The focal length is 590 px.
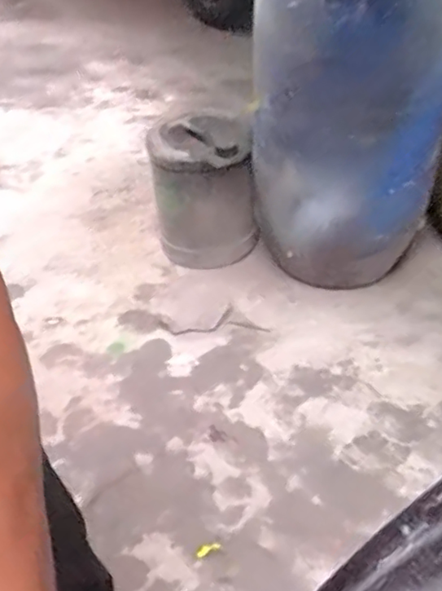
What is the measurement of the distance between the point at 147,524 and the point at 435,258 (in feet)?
3.216

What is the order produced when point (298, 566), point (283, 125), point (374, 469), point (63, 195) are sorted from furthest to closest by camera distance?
point (63, 195), point (283, 125), point (374, 469), point (298, 566)

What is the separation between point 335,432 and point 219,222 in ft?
2.220

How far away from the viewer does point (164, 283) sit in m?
1.613

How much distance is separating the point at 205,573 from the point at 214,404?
1.216 ft

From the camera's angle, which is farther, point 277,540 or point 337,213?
point 337,213

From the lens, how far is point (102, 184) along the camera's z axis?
2042mm

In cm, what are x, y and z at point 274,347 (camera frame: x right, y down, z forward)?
(13.3, 12.8, 145.3)

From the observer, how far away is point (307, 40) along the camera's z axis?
1.175 m

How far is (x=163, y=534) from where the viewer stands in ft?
3.734

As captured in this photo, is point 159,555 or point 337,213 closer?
point 159,555

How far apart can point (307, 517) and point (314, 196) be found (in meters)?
0.691

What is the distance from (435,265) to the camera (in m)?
1.557

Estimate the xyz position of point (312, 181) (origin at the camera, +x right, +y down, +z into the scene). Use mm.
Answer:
(212, -263, 1336)

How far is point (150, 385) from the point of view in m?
1.404

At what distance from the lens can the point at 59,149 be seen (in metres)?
2.209

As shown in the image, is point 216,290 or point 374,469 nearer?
point 374,469

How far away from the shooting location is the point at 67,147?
2218 millimetres

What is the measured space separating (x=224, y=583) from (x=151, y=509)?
0.205 meters

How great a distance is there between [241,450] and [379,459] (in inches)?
11.43

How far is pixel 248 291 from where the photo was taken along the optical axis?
1587mm

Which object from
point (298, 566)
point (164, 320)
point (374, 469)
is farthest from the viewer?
point (164, 320)

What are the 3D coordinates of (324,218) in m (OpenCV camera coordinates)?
(0.245, -0.183, 1.373)
